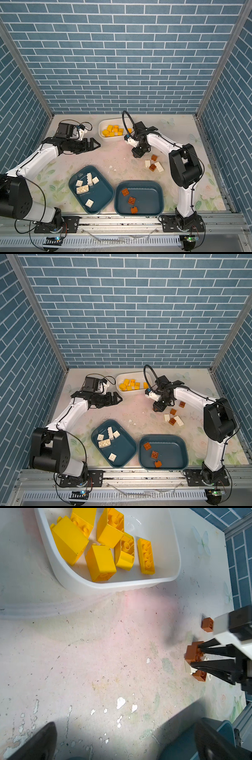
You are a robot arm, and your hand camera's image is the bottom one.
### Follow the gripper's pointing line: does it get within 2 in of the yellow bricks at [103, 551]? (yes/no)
no

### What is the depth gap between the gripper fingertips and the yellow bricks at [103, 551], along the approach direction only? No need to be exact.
20 cm

